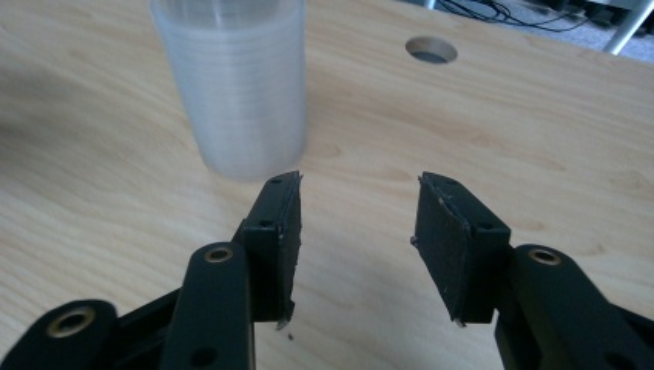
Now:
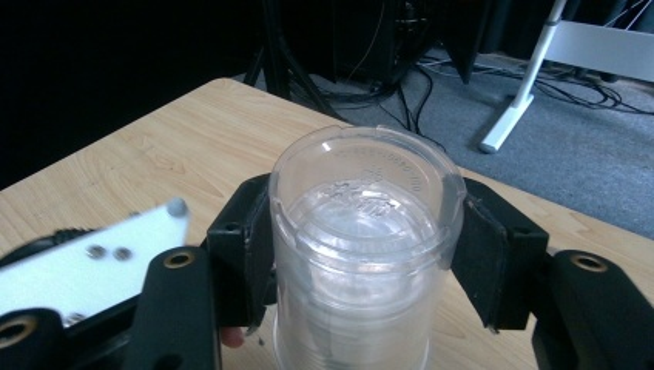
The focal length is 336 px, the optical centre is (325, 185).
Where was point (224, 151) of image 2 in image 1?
out of view
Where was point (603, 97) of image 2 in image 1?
[496, 12]
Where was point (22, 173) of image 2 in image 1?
out of view
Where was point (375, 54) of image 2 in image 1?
out of view
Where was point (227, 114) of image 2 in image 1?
out of view
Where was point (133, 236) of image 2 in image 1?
moved
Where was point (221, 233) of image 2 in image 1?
on the gripper
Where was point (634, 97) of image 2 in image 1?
[520, 12]
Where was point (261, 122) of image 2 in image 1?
out of view
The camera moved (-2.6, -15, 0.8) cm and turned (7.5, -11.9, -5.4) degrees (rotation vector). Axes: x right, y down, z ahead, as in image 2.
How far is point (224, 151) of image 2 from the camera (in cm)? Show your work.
Same point in image 1: out of view, so can't triangulate
Depth ≈ 43.9 cm
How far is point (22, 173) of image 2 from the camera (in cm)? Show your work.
Same point in image 1: out of view, so can't triangulate
Depth ≈ 102.6 cm
